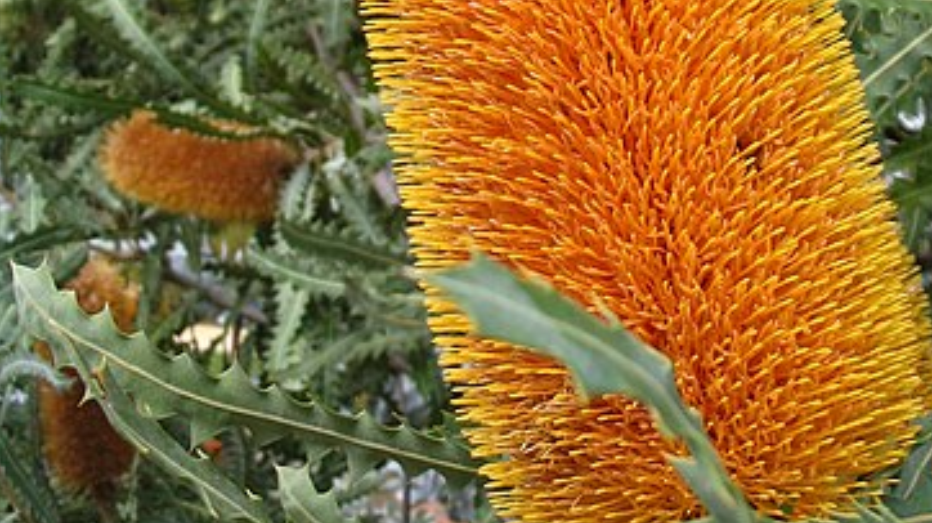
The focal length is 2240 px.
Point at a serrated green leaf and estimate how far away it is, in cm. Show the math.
Location: (217, 392)
Endpoints: (27, 315), (459, 480)
Span in the image = √((459 − 27)² + (480 − 315)²) = 462 px
True span ≈ 8.8 cm
Distance = focal length × true span ÷ span in the image = 2240 × 8.8 ÷ 462 = 42.7 cm
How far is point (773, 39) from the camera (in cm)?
40.3
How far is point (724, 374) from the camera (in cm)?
38.4
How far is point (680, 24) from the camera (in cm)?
39.2
